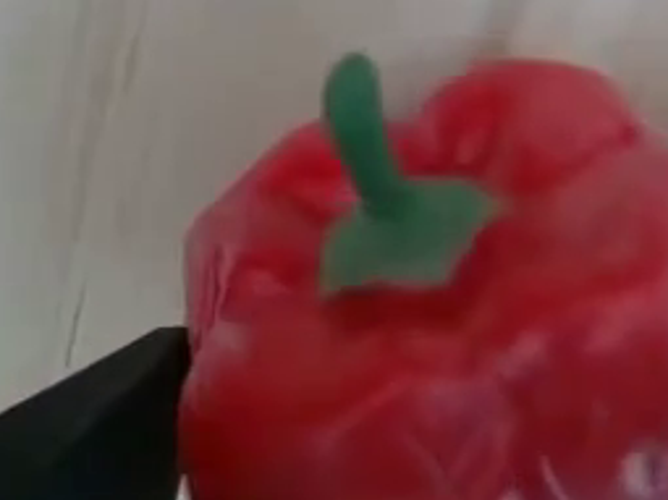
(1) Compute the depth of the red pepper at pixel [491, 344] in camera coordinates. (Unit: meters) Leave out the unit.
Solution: 0.081
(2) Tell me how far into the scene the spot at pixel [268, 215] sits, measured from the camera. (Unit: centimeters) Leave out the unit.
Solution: 9.6
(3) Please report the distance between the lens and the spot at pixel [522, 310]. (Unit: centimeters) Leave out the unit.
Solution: 8.2
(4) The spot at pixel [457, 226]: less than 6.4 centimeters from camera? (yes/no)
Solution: no
